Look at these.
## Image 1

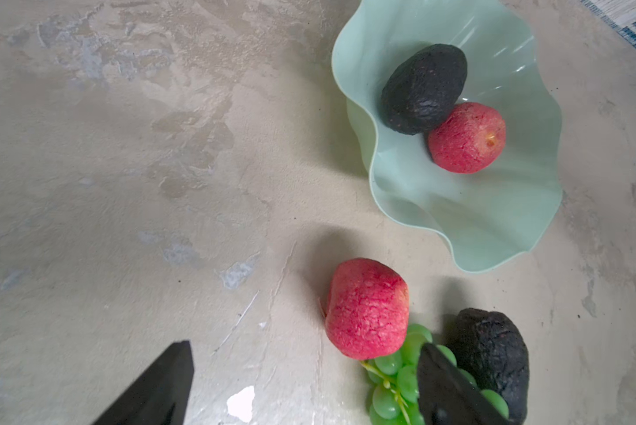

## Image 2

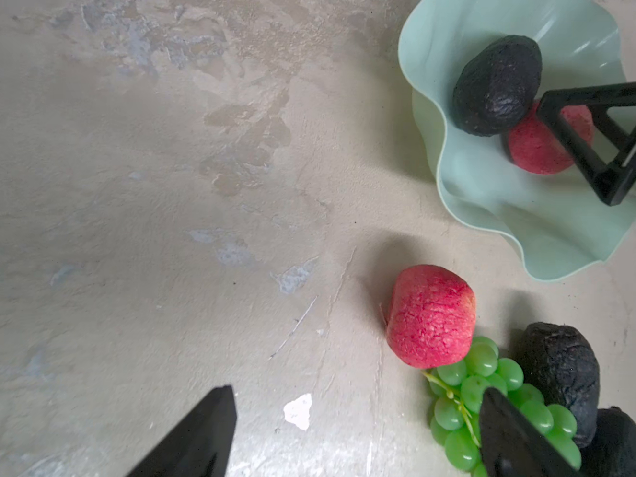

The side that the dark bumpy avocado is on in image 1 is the right.
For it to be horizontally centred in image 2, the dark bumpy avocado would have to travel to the left.
